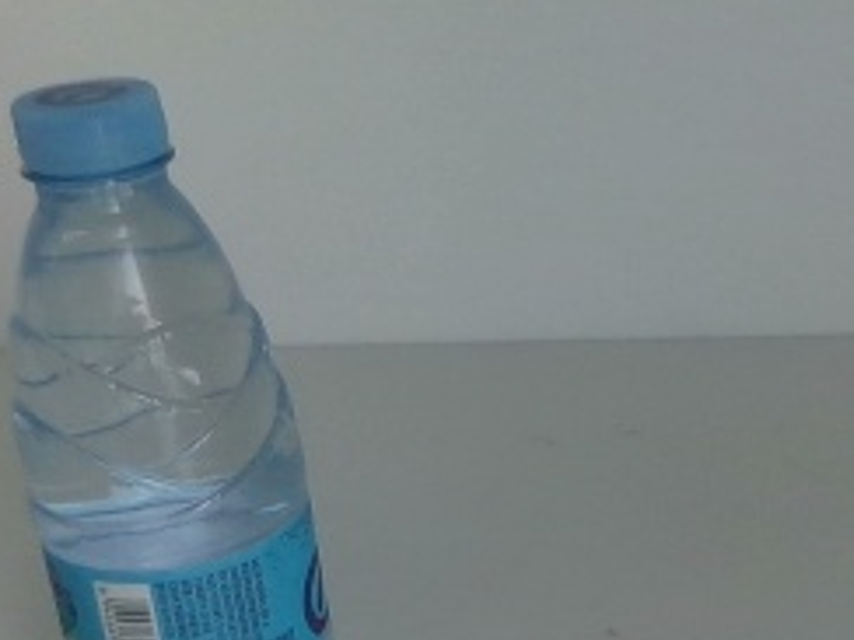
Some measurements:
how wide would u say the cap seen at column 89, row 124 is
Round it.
about 3 centimeters
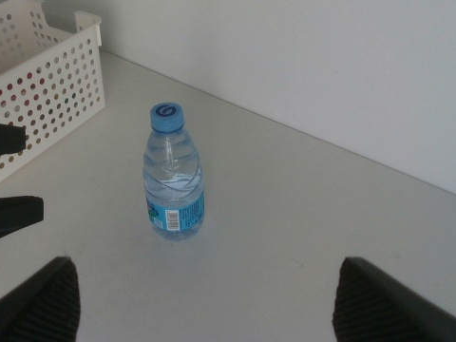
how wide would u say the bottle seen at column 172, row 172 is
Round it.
about 6 centimeters
